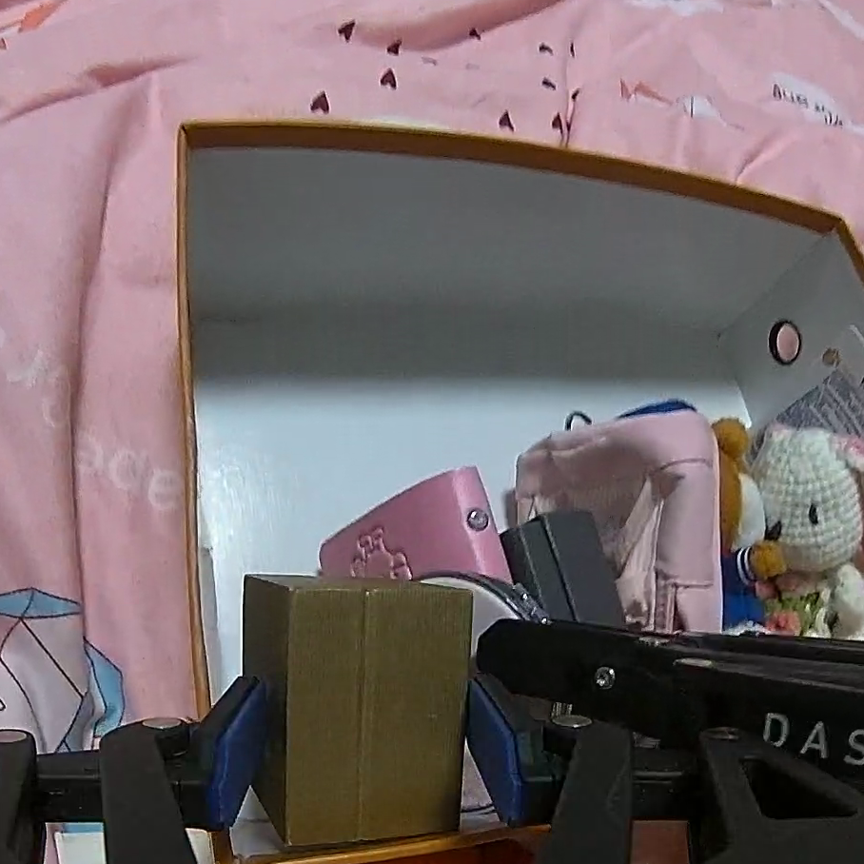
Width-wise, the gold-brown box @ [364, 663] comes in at 3.9 cm.
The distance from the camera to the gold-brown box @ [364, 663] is 13.3 cm.
